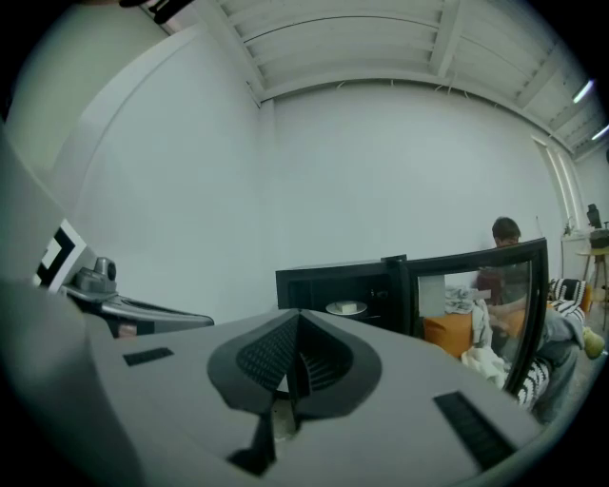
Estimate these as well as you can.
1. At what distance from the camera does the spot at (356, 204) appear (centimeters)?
Roughly 87.6 cm.
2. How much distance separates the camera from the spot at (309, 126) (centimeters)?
It's about 102.9 cm away.
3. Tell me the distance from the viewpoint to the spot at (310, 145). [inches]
39.5 in from the camera.
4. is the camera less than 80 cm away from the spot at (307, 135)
no
